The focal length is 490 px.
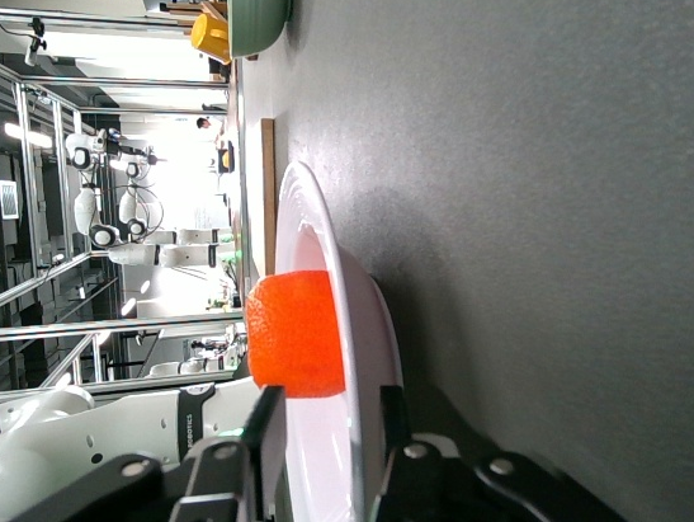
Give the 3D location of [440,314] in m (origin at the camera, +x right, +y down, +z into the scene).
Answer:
(0.032, 0.018, 0.166)

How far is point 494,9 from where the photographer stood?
0.125m

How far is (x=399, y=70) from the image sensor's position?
19.3cm

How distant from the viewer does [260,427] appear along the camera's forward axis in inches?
5.42

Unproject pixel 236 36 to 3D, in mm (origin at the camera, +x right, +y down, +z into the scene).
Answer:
(-101, -206, 445)

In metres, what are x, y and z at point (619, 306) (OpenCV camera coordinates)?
(0.051, 0.008, 0.090)

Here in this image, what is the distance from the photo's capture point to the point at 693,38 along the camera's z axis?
0.239 ft

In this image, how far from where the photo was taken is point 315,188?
18.7 centimetres

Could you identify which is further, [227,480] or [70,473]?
[70,473]

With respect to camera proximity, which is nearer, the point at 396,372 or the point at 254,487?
the point at 254,487

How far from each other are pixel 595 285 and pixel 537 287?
0.019 meters

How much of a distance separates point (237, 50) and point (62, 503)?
445 mm

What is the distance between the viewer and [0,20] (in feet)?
5.762

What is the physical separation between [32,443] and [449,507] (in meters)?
0.722

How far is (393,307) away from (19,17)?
213.8 centimetres

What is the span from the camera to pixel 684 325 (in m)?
0.077

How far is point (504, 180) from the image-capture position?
125mm

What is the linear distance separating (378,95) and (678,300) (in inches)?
6.56

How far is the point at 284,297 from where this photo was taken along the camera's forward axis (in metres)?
0.223

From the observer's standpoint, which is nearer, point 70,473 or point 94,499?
point 94,499

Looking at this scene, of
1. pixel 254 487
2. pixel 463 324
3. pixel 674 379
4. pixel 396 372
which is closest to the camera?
pixel 674 379

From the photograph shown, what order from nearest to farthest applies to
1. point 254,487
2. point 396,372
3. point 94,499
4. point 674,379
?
point 674,379, point 94,499, point 254,487, point 396,372
